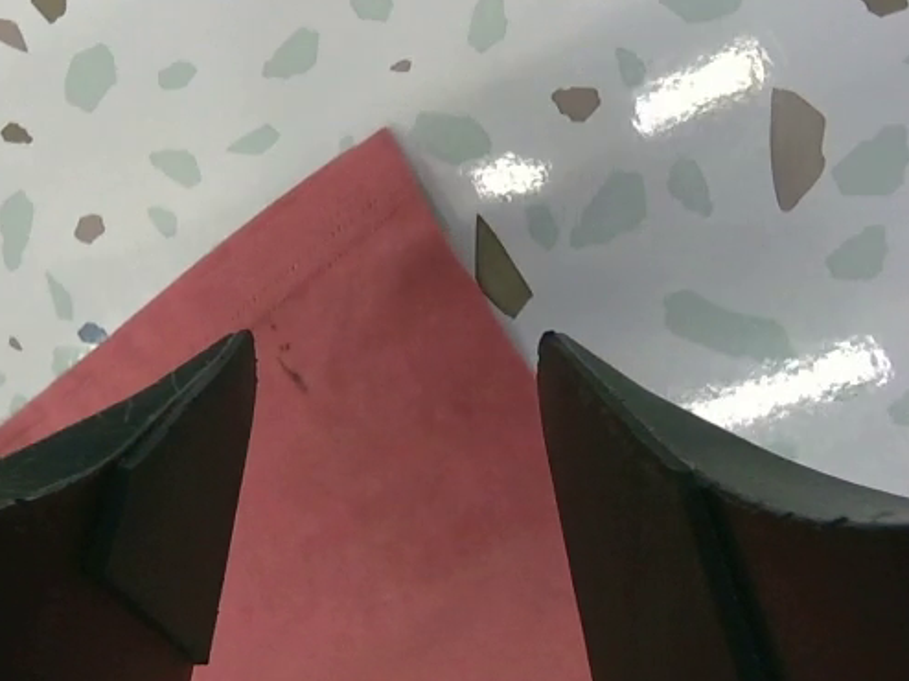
The straight-line distance between the gripper tips and the red cloth at (396,567) is 9 centimetres.
